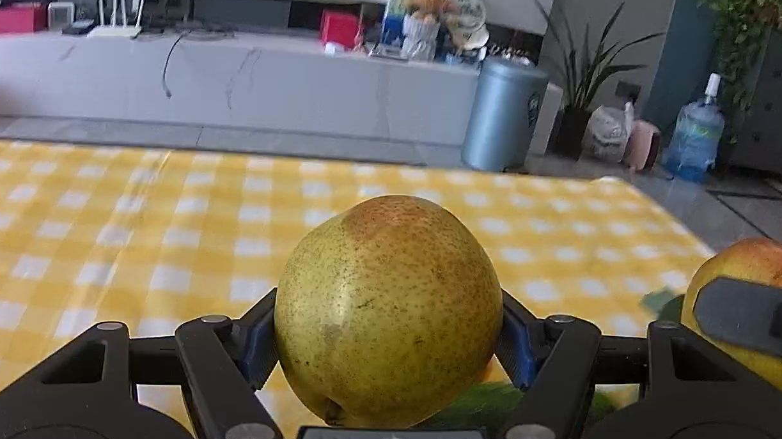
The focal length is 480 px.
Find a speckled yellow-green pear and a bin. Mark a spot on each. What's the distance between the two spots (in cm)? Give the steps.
Speckled yellow-green pear: at (387, 314), depth: about 10.0 cm
Bin: at (502, 115), depth: about 160.0 cm
Gap across the image: about 46.1 cm
Depth gap = 160.0 - 10.0 = 150.0 cm
Distance = sqrt(gap across the image^2 + depth gap^2) = sqrt(46.1^2 + 150.0^2) = 156.9 cm
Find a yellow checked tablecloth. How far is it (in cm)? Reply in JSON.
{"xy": [71, 243], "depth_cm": 34.1}
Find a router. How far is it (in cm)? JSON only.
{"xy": [113, 31], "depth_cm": 143.6}
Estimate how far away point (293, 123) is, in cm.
167.4
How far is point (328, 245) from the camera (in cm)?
11.4
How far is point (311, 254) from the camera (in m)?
0.12
